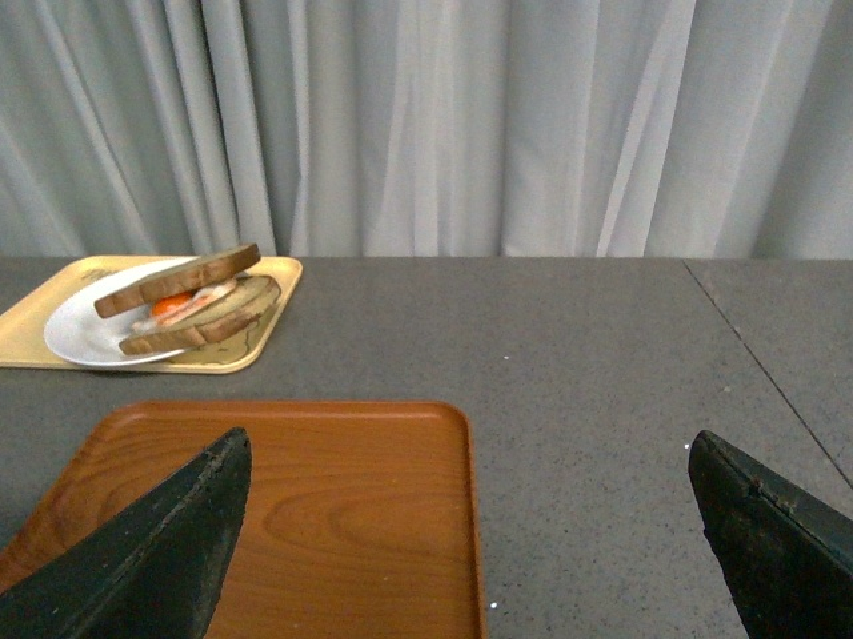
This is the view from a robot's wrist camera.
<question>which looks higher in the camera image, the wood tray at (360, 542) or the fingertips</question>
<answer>the fingertips</answer>
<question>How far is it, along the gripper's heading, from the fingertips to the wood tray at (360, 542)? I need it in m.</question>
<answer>0.16 meters</answer>
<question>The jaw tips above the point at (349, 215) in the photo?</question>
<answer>no</answer>
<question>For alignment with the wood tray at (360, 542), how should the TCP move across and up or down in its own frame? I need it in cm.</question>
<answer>5 centimeters left, 23 centimeters down</answer>
